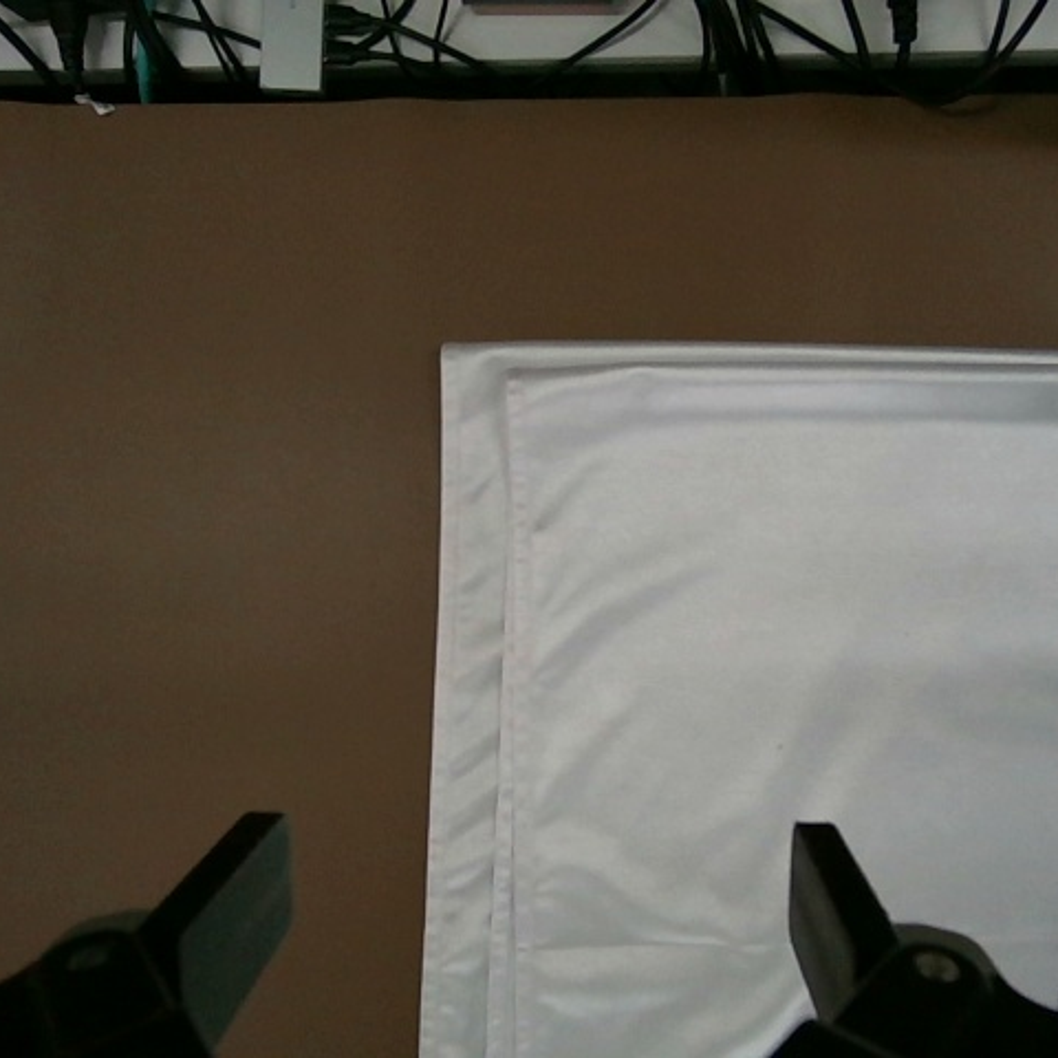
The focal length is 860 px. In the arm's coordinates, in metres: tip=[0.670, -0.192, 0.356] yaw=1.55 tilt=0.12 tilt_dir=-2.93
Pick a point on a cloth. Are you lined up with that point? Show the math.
Cloth: pixel (876, 574)
Where the gripper would land: (597, 657)
Offset right in the image ~ 0.171 m
Offset up in the image ~ 0.048 m
Image right, in the arm's axes = (cos(yaw), sin(yaw)) = (cos(1.55), sin(1.55)) = (0.021, 1.000)
Image up, in the arm's axes = (-sin(yaw), cos(yaw)) = (-1.000, 0.021)
Move = offset right * image right + offset up * image up = 0.171 * (0.021, 1.000) + 0.048 * (-1.000, 0.021) = (-0.044, 0.172) m
New position = tip + move = (0.670, -0.192) + (-0.044, 0.172) = (0.626, -0.020) m
Length of the move = sqrt((-0.044)**2 + 0.172**2) = 0.178 m
Lined up (within 0.02 m)? 0.178 >= 0.02, so no
